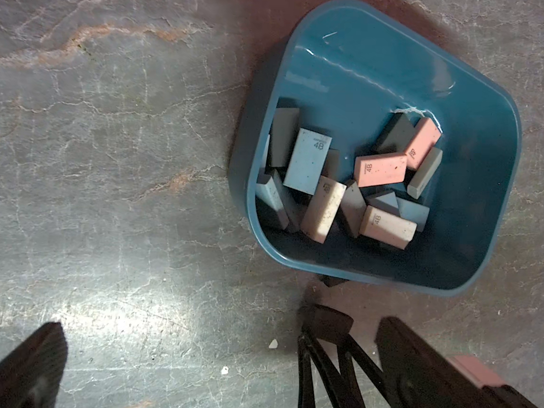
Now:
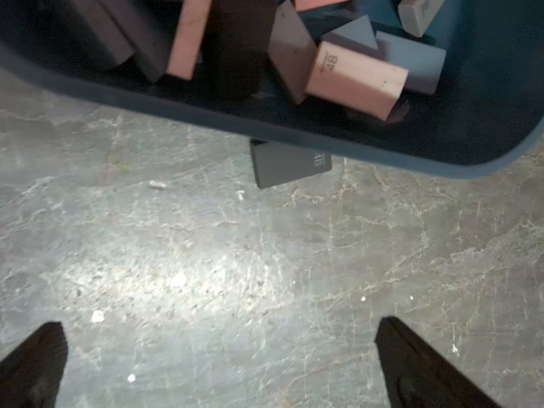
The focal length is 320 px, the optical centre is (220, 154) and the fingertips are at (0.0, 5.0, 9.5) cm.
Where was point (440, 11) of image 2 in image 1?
[427, 184]
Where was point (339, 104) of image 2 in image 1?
[377, 240]
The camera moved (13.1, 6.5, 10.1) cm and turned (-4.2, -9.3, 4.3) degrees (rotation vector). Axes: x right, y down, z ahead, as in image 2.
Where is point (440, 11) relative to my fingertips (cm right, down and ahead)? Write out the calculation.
Match in image 1: (427, 184)
Lens distortion: small, but non-square pixels can throw off triangulation
Depth ≈ 18.4 cm
Right of the camera ≈ 12.7 cm
Down from the camera ≈ -7.8 cm
Offset = (right, down, depth) - fingertips = (12.7, -7.8, 18.4) - (0.0, 5.0, 9.5) = (12.7, -12.8, 8.9) cm
Between the fingers? no
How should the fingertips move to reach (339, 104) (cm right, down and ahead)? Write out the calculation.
Match in image 1: (377, 240)
Lens distortion: small
With the camera's turn undone = (377, 240) rotated by (4.2, 9.3, -4.3) degrees = (450, 208)
Shift in x = 450 - 339 = 111 px
Pixels from centre = 450 - 220 = 230 px
Depth = (focal length × move right - pixels from centre × move ahead) / shift = (320 × 13.1 - 230 × 10.1) / 111 = (4192 - 2323) / 111 = 1869 / 111 = 16.8 cm
Right of the camera = (x - centre x) × depth / focal length = (339 - 220) × 16.8 / 320 = 6.2 cm
Down from the camera = (y - centre y) × depth / focal length = (104 - 154) × 16.8 / 320 = -2.6 cm
Offset = (right, down, depth) - fingertips = (6.2, -2.6, 16.8) - (0.0, 5.0, 9.5) = (6.2, -7.6, 7.3) cm
Between the fingers? no
